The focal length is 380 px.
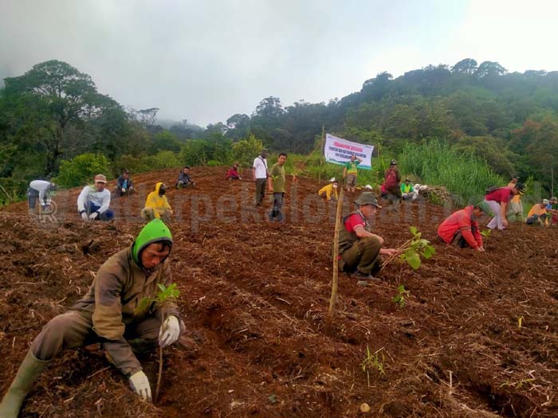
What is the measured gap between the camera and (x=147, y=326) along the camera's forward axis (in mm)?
2562

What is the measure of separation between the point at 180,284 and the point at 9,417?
2.04 meters

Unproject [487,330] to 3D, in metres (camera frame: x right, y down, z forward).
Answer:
(1.80, 1.05, 3.31)

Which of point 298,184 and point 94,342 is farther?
point 298,184

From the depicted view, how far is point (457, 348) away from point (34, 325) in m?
3.19

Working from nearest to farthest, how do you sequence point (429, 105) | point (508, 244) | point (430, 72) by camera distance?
point (508, 244)
point (429, 105)
point (430, 72)

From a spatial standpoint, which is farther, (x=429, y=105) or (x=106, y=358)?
(x=429, y=105)

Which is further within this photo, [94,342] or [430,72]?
[430,72]

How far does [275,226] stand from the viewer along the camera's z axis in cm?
694

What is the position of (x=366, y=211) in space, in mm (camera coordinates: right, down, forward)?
(977, 27, 4293)

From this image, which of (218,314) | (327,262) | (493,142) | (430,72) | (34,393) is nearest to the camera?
(34,393)

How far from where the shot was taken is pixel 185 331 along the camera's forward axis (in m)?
2.94

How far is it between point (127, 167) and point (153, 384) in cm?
2156

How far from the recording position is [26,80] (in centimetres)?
2517

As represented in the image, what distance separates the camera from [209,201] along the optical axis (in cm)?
1080

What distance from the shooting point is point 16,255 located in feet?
13.6

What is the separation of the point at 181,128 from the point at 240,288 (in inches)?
2468

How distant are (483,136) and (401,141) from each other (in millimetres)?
6167

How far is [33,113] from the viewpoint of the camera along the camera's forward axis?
905 inches

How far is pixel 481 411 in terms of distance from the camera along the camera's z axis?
7.52 ft

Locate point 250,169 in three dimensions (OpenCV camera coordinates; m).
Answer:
(-1.39, -1.92, 18.91)

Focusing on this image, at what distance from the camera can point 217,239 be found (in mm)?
5875

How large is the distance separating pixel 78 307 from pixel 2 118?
2512 cm
